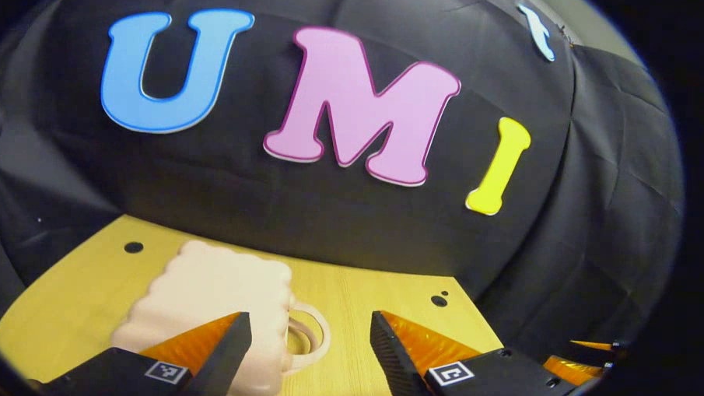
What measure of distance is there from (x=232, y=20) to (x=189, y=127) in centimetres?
26.1

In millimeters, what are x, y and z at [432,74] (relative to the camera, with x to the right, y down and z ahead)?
(177, -286, 438)

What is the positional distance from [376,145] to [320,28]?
289 mm

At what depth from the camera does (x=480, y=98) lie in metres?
0.478

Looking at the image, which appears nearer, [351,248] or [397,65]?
[397,65]

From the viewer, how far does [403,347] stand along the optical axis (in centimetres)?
9.7

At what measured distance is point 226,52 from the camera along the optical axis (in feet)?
1.119

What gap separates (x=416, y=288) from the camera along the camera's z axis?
0.694m

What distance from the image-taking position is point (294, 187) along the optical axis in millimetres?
511

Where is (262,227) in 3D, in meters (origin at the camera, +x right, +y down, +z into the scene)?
(-0.214, 0.082, 0.568)

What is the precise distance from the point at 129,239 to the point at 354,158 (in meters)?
0.642

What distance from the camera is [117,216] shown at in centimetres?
51.8

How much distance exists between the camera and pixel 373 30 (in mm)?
388

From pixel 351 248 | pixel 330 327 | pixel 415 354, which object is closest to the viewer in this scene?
pixel 415 354

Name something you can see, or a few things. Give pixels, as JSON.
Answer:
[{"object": "handle", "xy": [316, 345]}, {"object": "pink suitcase", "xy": [216, 299]}]

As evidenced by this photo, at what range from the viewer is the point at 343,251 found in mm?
638

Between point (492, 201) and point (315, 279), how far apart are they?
531mm

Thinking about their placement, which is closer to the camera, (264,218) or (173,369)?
(173,369)
